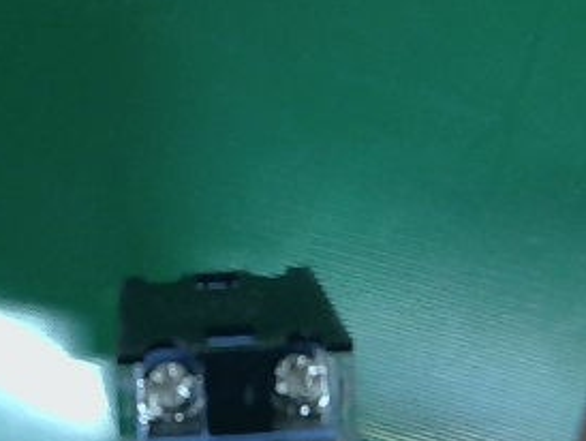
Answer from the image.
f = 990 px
[INFO] further back: pixel (291,296) or pixel (467,133): pixel (467,133)
[INFO] straight-line distance pixel (505,369) to pixel (394,123): 5.6 cm
[INFO] estimated depth of pixel (486,41): 20.4 cm
